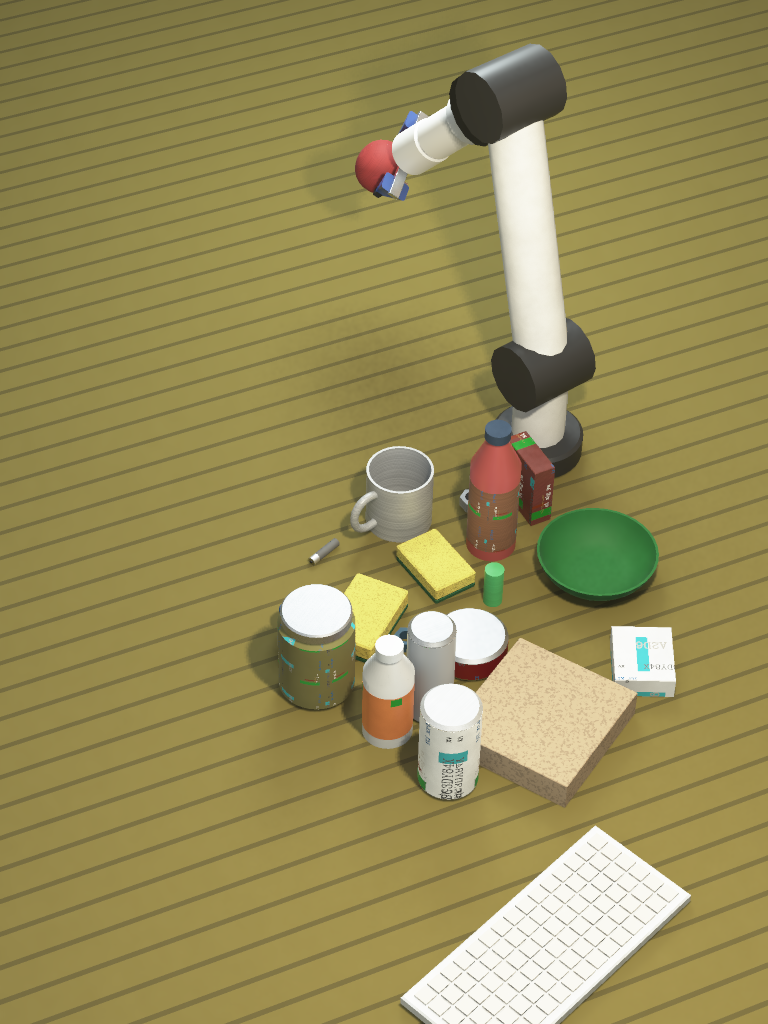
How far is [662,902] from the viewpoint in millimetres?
2567

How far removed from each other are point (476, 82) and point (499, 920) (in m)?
0.909

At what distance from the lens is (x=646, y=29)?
370.7cm

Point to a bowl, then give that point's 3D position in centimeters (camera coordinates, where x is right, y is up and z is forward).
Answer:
[597, 553], at (25.2, -4.9, 293.5)

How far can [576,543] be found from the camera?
293.9 cm

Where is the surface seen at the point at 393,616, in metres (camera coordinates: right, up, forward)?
(0.011, -0.119, 2.832)

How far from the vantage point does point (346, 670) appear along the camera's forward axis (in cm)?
273.5

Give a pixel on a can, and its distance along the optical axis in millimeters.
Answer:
(478, 643), 2791 millimeters

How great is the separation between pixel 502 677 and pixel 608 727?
0.133 metres

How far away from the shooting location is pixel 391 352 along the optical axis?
10.457 feet

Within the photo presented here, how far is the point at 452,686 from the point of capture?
8.630 ft

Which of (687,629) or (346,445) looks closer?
(687,629)

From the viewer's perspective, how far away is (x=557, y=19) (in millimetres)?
3721

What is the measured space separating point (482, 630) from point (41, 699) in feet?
1.636

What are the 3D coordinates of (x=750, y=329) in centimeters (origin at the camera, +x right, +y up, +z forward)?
(47.5, 23.7, 323.0)

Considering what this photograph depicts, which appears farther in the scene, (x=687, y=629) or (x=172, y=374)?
(x=172, y=374)

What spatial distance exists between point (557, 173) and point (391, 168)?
48.0cm

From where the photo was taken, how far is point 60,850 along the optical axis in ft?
8.604

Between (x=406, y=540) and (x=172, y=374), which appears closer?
(x=406, y=540)
